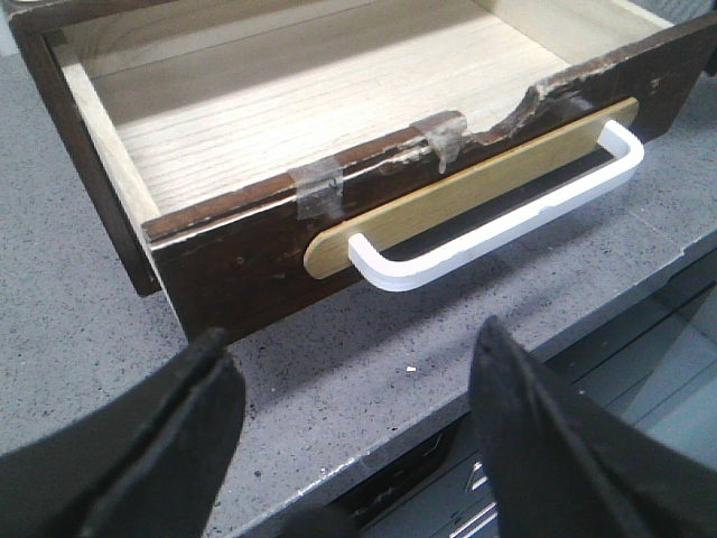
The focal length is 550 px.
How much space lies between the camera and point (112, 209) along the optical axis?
13.57 inches

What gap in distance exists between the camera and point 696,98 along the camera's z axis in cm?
55.9

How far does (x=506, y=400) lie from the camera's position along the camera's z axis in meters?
0.099

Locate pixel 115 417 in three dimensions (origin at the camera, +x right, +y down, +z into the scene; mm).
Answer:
(-34, 24, 78)

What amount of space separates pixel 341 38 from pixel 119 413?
368 millimetres

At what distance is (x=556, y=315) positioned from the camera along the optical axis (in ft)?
1.261

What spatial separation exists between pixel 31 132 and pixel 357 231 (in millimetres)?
455

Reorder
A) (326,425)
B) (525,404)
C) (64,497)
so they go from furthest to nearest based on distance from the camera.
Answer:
(326,425) > (525,404) > (64,497)

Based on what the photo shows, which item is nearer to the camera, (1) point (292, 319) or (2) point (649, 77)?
(2) point (649, 77)

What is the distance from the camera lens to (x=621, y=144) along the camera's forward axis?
28.0 centimetres

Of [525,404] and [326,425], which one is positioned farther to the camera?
[326,425]

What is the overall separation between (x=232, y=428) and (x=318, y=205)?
0.117 m

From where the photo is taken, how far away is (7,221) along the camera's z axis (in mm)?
456

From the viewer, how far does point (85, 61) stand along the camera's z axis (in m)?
0.348

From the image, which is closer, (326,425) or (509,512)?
(509,512)

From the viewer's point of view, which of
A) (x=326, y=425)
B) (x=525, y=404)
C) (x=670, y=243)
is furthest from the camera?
(x=670, y=243)

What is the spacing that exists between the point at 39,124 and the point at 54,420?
1.098 ft

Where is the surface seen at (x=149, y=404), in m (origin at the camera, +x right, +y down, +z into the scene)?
(-0.031, 0.024, 0.082)

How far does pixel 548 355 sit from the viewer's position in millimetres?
389

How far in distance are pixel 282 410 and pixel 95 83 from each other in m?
0.239

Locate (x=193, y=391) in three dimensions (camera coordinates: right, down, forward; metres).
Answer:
(-0.027, 0.024, 0.090)

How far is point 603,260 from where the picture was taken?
0.418m
